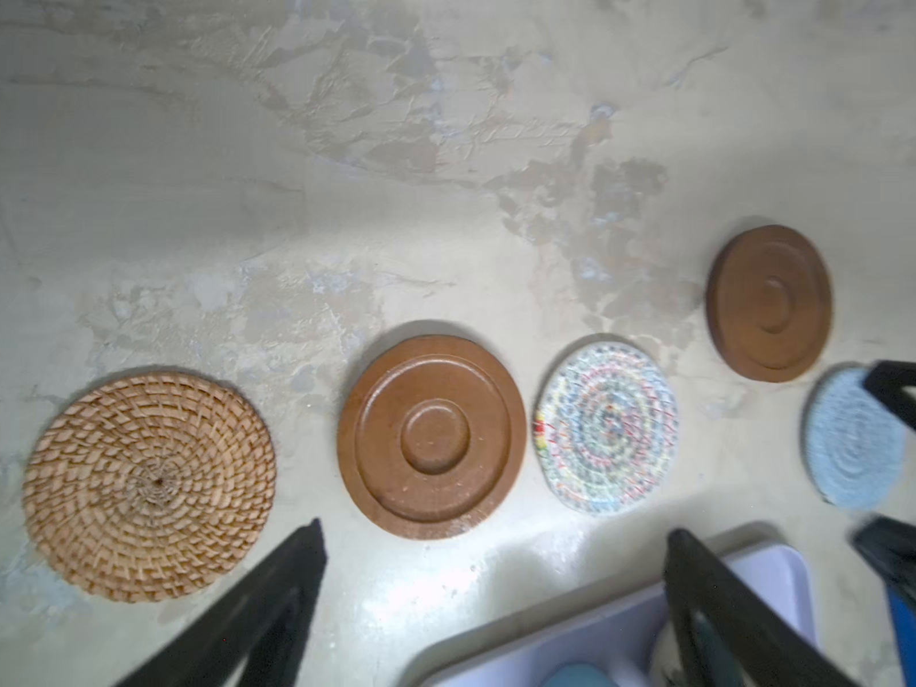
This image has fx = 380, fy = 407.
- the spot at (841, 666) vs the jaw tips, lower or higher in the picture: Lower.
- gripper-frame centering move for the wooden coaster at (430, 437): Left: 3.8cm and down: 6.0cm.
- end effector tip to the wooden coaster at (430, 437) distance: 13.0cm.
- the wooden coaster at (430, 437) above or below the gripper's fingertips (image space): Above.
